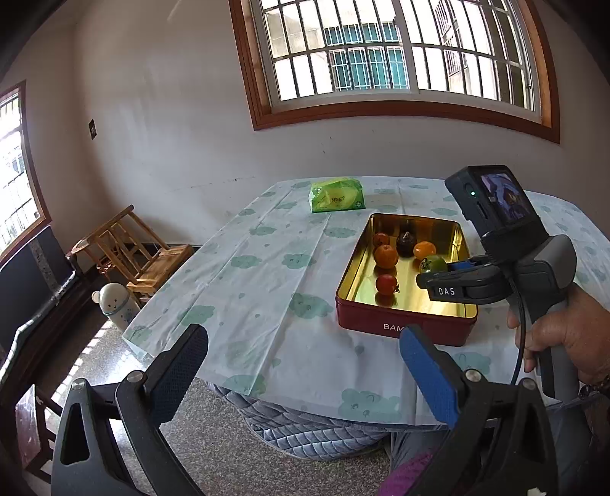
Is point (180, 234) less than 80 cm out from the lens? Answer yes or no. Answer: no
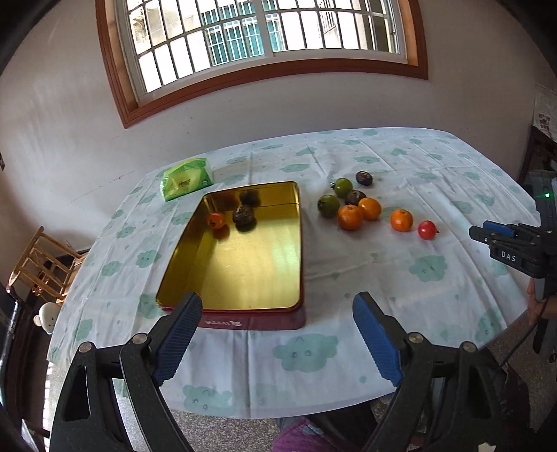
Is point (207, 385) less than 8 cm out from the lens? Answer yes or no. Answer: no
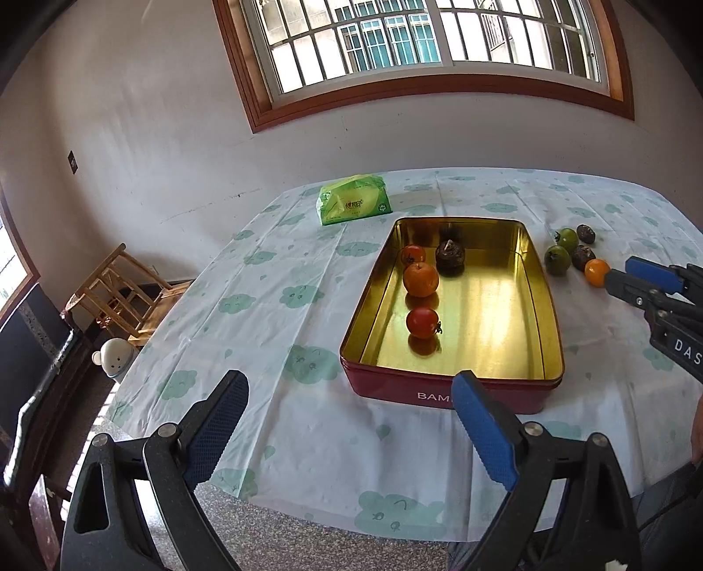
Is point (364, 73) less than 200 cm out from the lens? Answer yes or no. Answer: yes
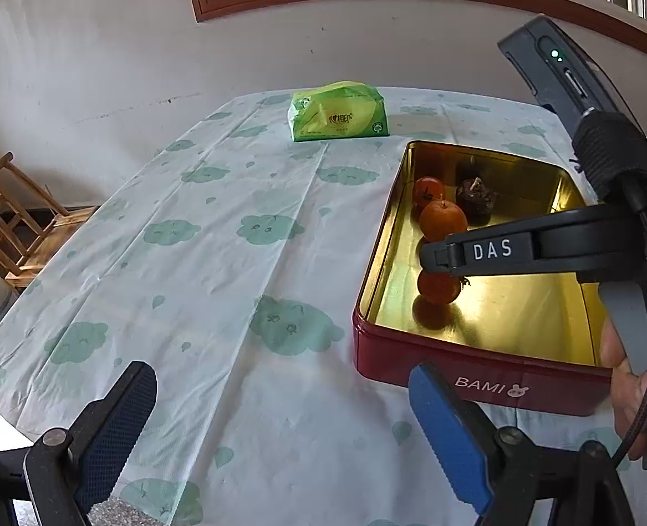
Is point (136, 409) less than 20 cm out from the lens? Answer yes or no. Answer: yes
